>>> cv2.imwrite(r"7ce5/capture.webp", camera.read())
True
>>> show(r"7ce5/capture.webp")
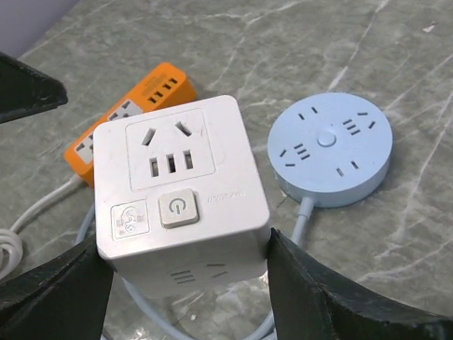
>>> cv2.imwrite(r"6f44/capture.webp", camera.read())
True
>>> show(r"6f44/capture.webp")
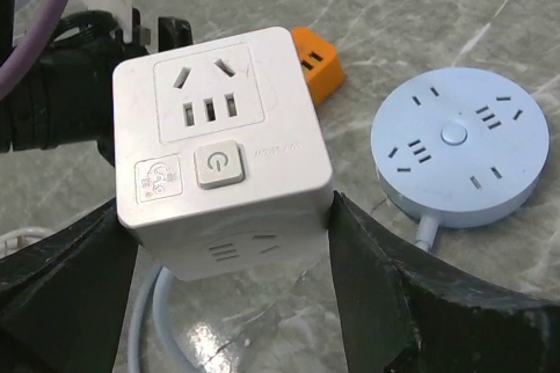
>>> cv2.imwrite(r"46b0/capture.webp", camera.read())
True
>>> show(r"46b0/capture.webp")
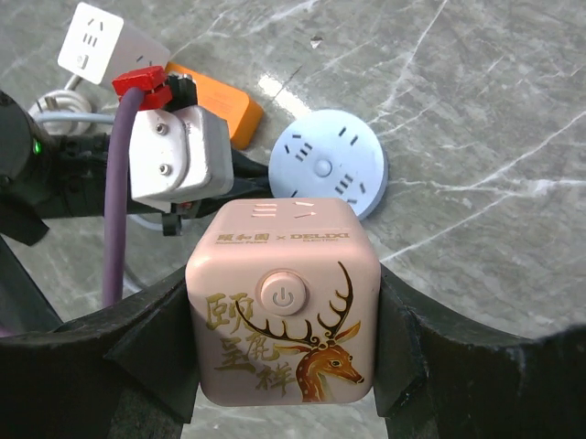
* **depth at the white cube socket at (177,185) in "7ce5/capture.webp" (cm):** 12.8
